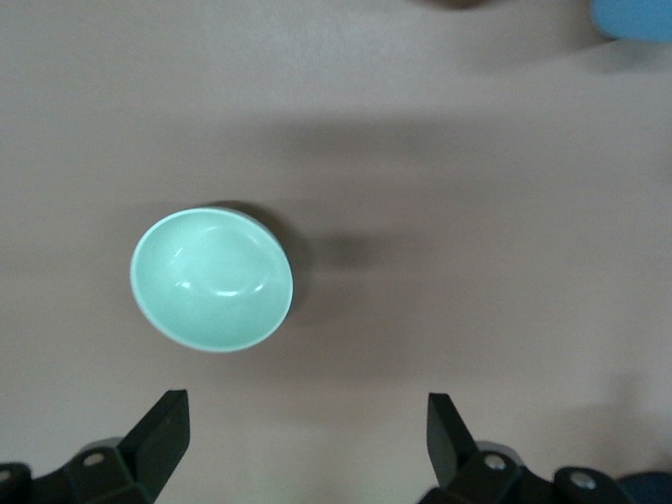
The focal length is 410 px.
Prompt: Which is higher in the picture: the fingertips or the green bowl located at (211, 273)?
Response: The green bowl located at (211, 273).

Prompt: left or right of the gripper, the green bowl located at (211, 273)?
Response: Left.

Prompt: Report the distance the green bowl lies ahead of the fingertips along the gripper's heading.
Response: 228 mm.

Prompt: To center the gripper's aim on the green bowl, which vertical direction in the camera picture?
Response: Up.

